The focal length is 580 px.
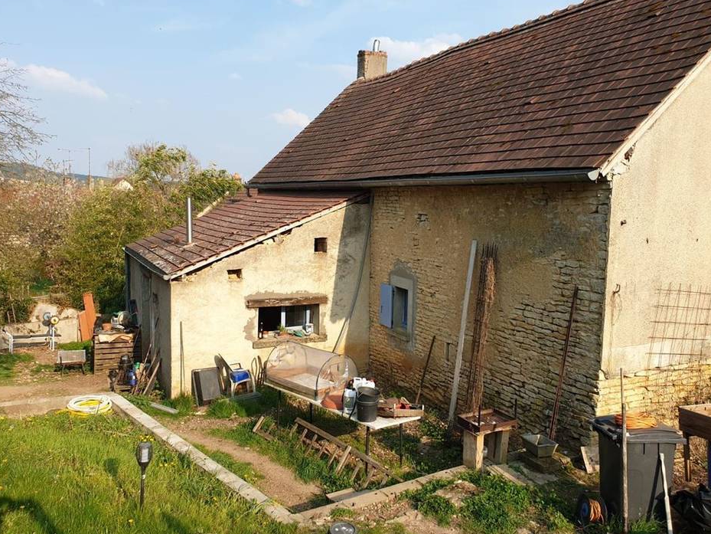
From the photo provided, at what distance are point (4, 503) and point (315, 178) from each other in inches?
424

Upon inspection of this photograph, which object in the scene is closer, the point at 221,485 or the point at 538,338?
the point at 221,485

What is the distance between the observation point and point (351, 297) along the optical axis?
13348mm

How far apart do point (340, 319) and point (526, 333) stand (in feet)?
16.5

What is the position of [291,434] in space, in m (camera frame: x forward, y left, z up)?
(9.79, 1.07, -2.80)

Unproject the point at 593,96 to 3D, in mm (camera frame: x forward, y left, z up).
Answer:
(9121, -3702, 2656)

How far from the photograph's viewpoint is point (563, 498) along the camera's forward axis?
7110 mm

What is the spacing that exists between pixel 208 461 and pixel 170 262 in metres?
5.36

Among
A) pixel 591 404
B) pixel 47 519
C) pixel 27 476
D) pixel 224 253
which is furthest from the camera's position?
pixel 224 253

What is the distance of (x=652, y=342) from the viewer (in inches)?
334

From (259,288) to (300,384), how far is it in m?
3.26

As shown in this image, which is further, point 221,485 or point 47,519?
point 221,485

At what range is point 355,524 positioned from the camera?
6.52 metres

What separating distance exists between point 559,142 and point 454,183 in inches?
77.3

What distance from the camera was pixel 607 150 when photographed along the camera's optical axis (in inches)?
306

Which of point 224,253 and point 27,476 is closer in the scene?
point 27,476

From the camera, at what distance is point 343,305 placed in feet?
43.5

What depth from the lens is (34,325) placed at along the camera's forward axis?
18.5 m

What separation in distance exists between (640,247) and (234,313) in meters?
7.71

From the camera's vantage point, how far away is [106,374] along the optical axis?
14.4m

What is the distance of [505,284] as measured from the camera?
9645mm

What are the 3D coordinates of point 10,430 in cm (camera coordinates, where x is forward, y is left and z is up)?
(809, 479, -227)

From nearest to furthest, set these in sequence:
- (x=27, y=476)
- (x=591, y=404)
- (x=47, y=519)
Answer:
1. (x=47, y=519)
2. (x=27, y=476)
3. (x=591, y=404)
